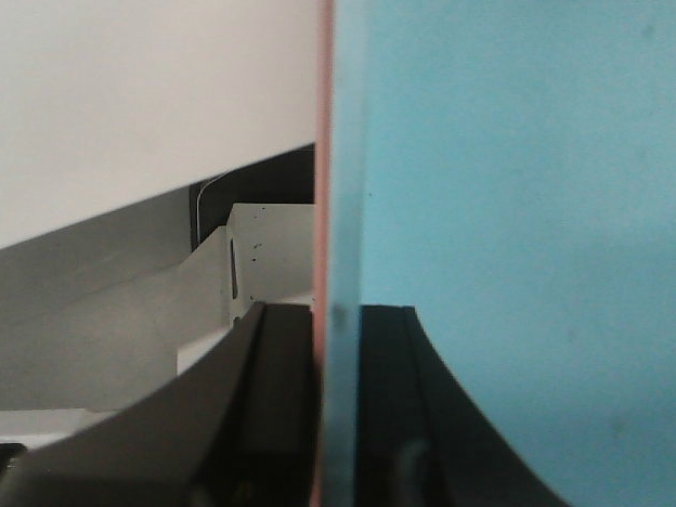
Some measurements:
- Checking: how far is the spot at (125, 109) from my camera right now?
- Looks like 292 mm.
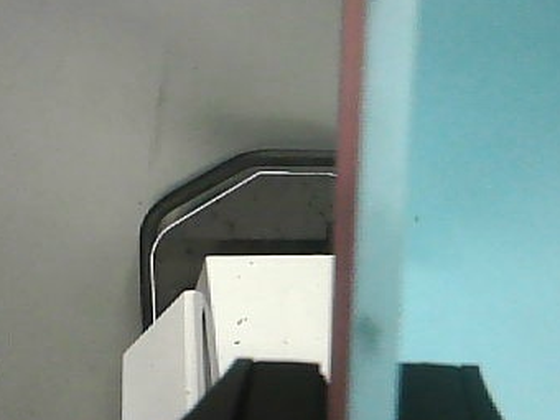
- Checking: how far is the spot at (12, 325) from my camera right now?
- Looks like 995 mm.
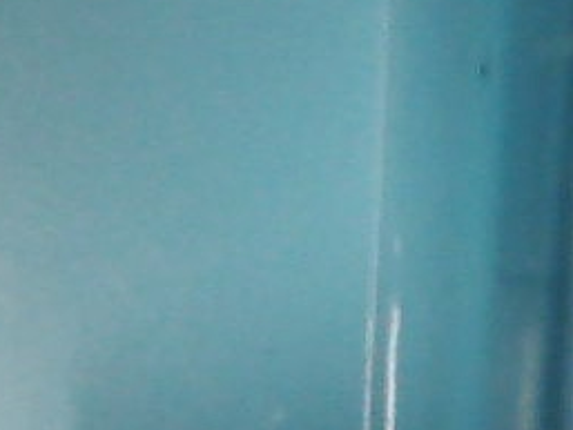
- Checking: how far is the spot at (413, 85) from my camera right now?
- Looks like 156 mm.
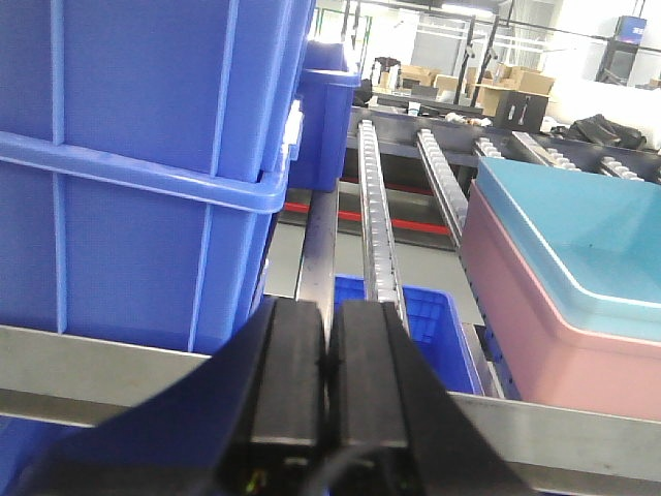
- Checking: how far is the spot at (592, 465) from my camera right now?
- Looks like 441 mm.
